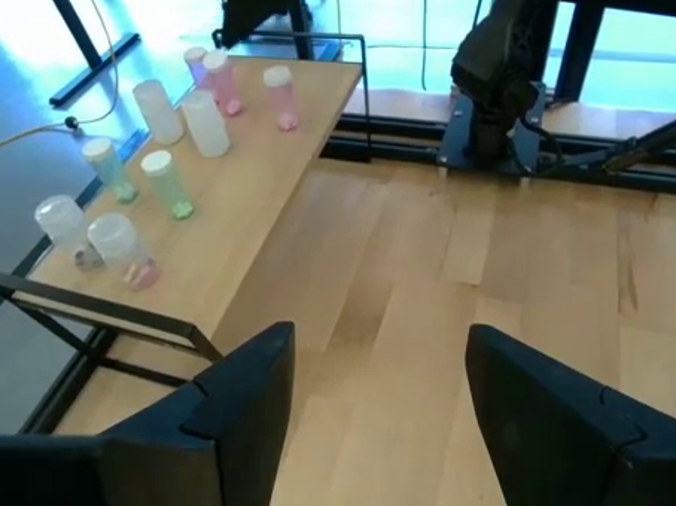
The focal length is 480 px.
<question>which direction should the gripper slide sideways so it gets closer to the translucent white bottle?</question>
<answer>left</answer>
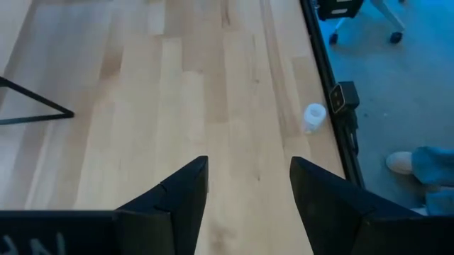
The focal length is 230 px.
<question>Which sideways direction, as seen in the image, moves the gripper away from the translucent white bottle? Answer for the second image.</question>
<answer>left</answer>
